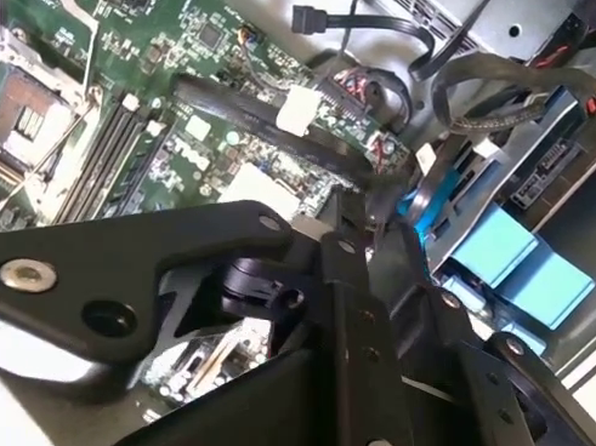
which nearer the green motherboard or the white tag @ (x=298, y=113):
The white tag.
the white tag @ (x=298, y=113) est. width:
1.3 cm.
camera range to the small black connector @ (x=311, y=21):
26.2 cm.
